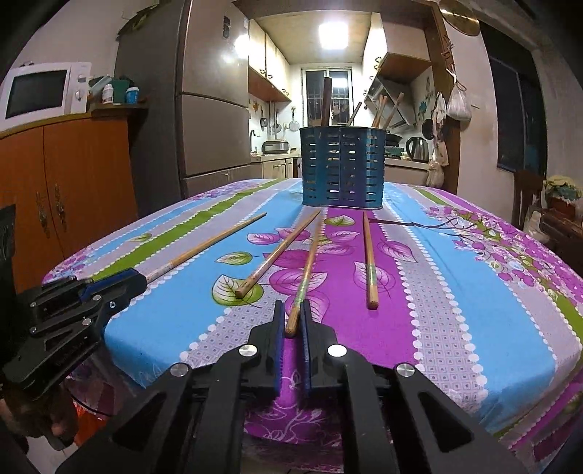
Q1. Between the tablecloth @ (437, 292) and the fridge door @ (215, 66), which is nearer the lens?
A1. the tablecloth

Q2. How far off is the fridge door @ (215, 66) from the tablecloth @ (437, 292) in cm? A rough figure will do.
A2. about 116 cm

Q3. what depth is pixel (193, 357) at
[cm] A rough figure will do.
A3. about 10 cm

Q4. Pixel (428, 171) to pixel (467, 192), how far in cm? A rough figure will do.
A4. about 36 cm

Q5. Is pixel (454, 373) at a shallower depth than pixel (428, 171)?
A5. yes

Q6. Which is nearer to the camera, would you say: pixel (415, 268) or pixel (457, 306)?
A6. pixel (457, 306)

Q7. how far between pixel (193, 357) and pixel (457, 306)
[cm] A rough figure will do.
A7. about 17 cm

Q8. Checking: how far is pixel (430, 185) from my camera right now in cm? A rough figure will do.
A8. about 127 cm

